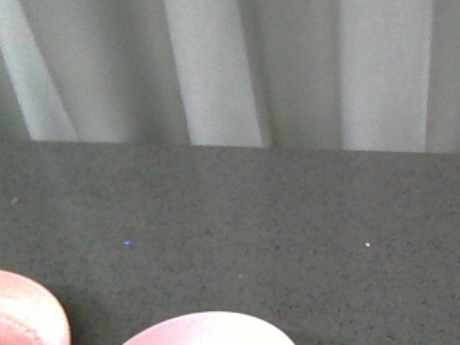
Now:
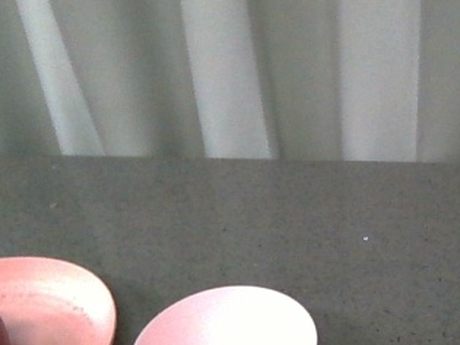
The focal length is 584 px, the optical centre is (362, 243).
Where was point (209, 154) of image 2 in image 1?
[193, 140]
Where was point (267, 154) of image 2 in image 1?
[259, 141]
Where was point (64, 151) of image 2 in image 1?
[33, 135]
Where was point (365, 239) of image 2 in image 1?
[367, 245]
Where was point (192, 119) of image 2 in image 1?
[175, 101]
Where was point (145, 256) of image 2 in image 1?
[115, 263]
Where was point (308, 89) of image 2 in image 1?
[305, 70]
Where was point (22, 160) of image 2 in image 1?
out of view
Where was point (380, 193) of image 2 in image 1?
[384, 190]
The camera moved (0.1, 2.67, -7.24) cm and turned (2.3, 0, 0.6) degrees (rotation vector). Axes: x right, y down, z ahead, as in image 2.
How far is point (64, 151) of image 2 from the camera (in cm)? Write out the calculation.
Same point in image 1: (33, 135)
Lens distortion: small
Without the rotation = (33, 135) rotated by (-2.3, 0, -0.6) degrees = (34, 162)
Shift in x = 34 - 64 = -30 px
Pixels from centre = 34 - 362 = -328 px
Depth = (focal length * move right - pixels from centre * move ahead) / shift = (584 * 0.1 - (-328) * (-7.24)) / (-30) = (58.4 - 2374.72) / (-30) = -2316.32 / (-30) = 77.2 cm
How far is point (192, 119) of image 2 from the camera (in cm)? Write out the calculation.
Same point in image 1: (175, 101)
Lens distortion: small
Without the rotation = (175, 101) rotated by (-2.3, 0, -0.6) degrees = (175, 128)
Shift in x = 175 - 192 = -17 px
Pixels from centre = 175 - 362 = -187 px
Depth = (focal length * move right - pixels from centre * move ahead) / shift = (584 * 0.1 - (-187) * (-7.24)) / (-17) = (58.4 - 1353.88) / (-17) = -1295.48 / (-17) = 76.2 cm
